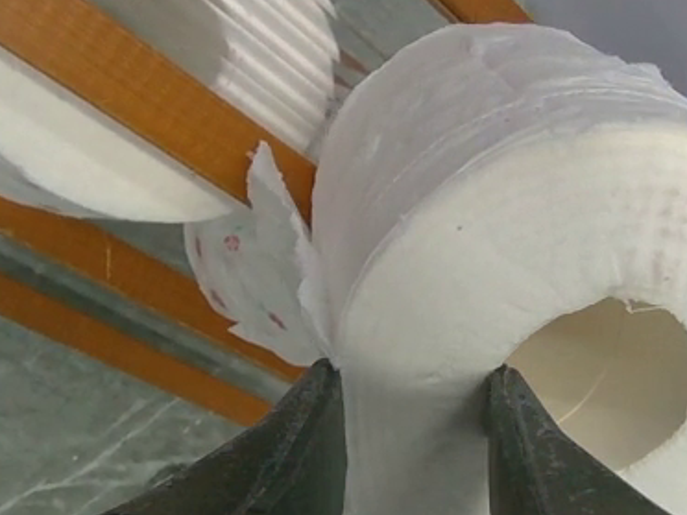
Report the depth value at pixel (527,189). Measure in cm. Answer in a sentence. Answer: It's roughly 12.3 centimeters from the lens.
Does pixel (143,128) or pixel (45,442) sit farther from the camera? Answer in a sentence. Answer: I'd go with pixel (45,442).
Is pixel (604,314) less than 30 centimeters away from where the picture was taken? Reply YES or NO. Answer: YES.
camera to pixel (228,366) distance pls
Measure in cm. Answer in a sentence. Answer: It's about 53.8 centimeters away.
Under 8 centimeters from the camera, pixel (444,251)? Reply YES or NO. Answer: NO.
